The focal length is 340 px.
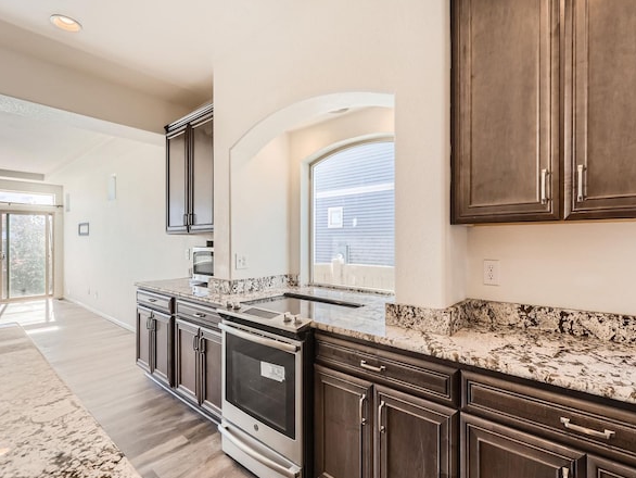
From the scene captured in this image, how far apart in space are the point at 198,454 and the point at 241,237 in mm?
1550

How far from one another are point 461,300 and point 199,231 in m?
2.31

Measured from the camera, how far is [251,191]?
283 centimetres

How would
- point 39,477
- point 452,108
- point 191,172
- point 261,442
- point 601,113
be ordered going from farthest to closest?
point 191,172 > point 261,442 > point 452,108 > point 601,113 > point 39,477

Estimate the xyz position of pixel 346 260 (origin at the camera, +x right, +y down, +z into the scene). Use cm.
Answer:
(25, 19, 296)

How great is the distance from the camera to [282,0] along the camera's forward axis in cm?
210

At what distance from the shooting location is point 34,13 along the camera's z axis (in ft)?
6.95

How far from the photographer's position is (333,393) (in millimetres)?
1714

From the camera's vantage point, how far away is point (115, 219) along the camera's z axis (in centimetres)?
544

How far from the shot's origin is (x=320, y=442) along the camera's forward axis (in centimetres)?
176

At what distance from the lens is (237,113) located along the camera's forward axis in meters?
2.60

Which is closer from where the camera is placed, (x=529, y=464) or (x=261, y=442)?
(x=529, y=464)

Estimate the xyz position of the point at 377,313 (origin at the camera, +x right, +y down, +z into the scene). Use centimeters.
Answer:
(35, 45, 201)

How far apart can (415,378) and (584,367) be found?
59 cm

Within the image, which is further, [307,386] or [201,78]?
[201,78]

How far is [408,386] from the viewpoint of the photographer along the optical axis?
1459 mm

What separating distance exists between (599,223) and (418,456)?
131 centimetres

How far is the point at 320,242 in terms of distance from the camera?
315 cm

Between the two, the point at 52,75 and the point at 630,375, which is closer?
the point at 630,375

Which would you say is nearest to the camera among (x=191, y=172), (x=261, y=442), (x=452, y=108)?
(x=452, y=108)

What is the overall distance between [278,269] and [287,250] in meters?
0.21

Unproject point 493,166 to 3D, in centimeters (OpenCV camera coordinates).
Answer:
(79, -32, 154)

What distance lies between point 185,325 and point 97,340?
9.19ft
